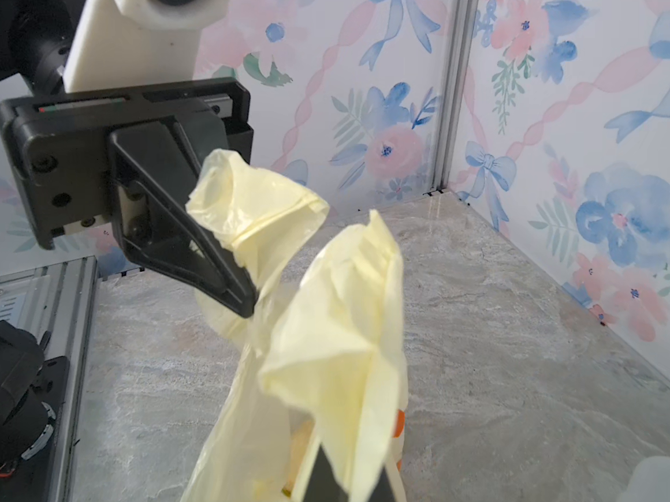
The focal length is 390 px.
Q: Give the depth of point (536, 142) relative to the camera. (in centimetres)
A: 63.3 centimetres
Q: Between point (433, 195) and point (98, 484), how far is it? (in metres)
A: 0.710 metres
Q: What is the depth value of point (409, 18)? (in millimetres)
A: 668 millimetres
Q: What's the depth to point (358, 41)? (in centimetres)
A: 65.9 centimetres
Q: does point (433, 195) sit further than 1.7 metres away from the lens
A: no
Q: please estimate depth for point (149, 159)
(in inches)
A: 5.9 inches
